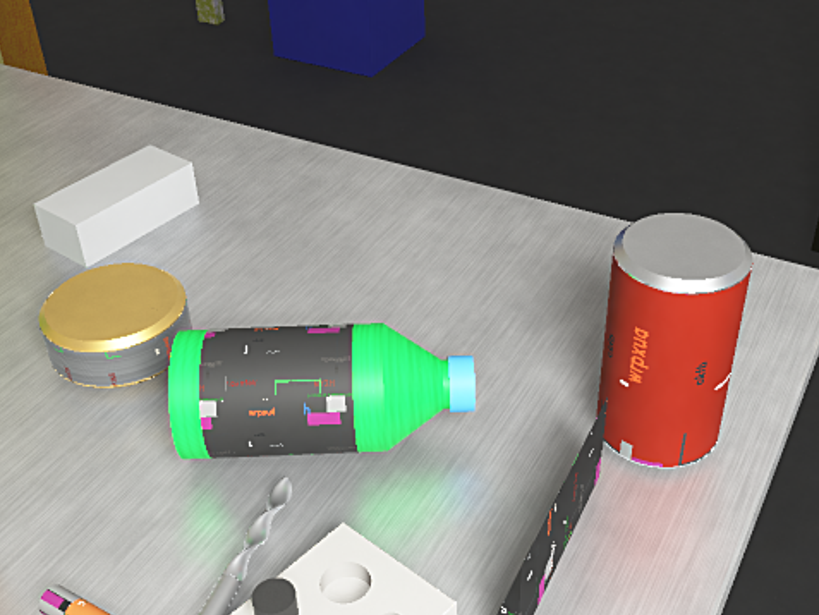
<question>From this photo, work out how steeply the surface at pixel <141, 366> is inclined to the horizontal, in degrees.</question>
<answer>90</answer>
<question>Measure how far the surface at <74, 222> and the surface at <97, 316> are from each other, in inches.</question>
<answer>4.4</answer>
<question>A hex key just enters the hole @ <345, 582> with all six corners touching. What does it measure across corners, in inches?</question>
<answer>0.9</answer>
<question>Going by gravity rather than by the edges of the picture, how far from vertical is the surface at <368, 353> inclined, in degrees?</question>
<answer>73</answer>
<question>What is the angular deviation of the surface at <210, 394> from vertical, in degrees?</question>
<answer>41</answer>
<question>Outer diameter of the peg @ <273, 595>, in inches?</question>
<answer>0.8</answer>
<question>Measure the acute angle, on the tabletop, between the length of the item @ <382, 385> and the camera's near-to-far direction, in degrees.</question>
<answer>90</answer>
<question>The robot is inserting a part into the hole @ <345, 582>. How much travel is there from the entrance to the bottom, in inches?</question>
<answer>0.4</answer>
